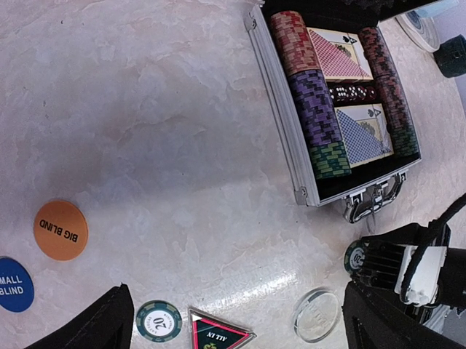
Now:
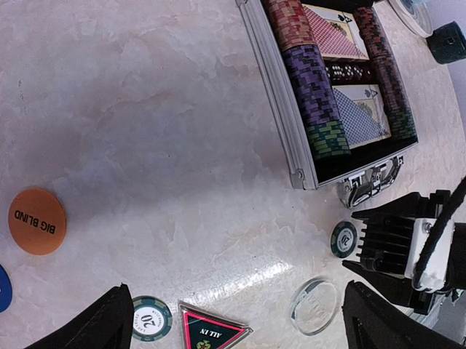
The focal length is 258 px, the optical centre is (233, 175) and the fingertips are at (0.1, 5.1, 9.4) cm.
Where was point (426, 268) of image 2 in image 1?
[411, 286]
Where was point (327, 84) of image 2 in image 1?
[329, 107]
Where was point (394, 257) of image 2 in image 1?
[386, 276]
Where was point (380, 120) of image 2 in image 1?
[383, 138]
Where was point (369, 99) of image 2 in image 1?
[372, 119]
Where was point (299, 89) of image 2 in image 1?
[303, 112]
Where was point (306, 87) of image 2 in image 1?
[309, 111]
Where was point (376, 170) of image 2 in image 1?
[378, 187]
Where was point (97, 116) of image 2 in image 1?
[117, 137]
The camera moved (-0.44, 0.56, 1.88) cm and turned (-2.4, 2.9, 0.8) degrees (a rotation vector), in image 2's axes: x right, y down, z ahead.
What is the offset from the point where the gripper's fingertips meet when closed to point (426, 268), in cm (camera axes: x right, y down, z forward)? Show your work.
Same point in image 1: (411, 286)
Lens distortion: too large to triangulate
Depth: about 11.8 cm
Right of the camera: about 11.7 cm
Down from the camera: about 5.7 cm
From the fingertips = (right, down, depth) - fingertips = (11.7, 5.7, 11.8) - (0.1, 5.1, 9.4) = (11.6, 0.6, 2.4) cm
Between the fingers? no
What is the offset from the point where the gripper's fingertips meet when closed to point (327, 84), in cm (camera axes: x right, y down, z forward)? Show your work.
Same point in image 1: (329, 107)
Lens distortion: large, but it mostly cancels out here
Without the rotation = (329, 107) rotated by (2.4, -2.9, -0.8) degrees = (314, 95)
Parallax in x = 314 - 327 = -13 px
Pixels from centre = 314 - 233 = 81 px
Depth = (focal length * move right - pixels from centre * move ahead) / parallax = (258 * (-0.44) - 81 * 1.88) / (-13) = (-113.52 - 152.28) / (-13) = -265.8 / (-13) = 20.4 cm
Right of the camera: about 8.1 cm
Down from the camera: about -7.9 cm
From the fingertips = (right, down, depth) - fingertips = (8.1, -7.9, 20.4) - (0.1, 5.1, 9.4) = (8.0, -13.0, 11.0) cm
Between the fingers? no
